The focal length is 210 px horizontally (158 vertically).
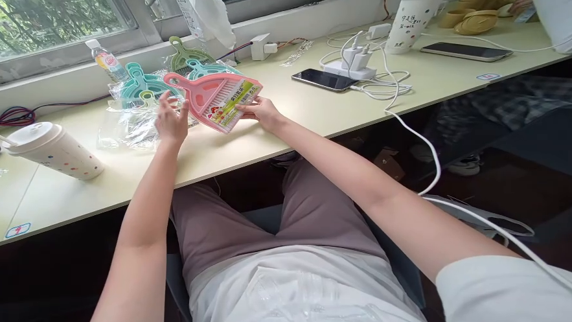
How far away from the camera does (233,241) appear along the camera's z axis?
45.1cm

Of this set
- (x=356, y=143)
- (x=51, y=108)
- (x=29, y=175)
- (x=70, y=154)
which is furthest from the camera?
(x=356, y=143)

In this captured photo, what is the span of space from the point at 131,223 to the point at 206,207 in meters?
0.275

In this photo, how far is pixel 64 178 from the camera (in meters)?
0.334

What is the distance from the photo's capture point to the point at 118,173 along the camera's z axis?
1.169ft

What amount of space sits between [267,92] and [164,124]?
0.477 metres

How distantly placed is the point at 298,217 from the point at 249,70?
0.633m

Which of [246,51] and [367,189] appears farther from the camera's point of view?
[246,51]

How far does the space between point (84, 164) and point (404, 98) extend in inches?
26.60

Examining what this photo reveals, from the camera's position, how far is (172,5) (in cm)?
64.4

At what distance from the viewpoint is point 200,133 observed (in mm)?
456

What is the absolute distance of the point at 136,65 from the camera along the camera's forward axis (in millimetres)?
471

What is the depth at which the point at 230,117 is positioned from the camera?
0.410 metres

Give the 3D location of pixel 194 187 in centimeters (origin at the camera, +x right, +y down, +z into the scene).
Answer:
(-27.5, 11.0, 59.3)

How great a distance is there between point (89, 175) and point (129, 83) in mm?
356

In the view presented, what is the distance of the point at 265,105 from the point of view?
40.5 centimetres

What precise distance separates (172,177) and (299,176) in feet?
1.190

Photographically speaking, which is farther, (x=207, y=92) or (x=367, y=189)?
(x=207, y=92)

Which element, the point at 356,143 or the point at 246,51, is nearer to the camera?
the point at 246,51

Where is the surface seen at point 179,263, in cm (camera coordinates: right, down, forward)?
(-23.6, 30.6, 44.4)

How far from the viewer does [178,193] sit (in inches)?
22.51

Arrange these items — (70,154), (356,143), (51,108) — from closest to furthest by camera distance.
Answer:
(70,154) → (51,108) → (356,143)

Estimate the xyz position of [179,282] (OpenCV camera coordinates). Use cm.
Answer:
(-22.0, 33.8, 41.9)
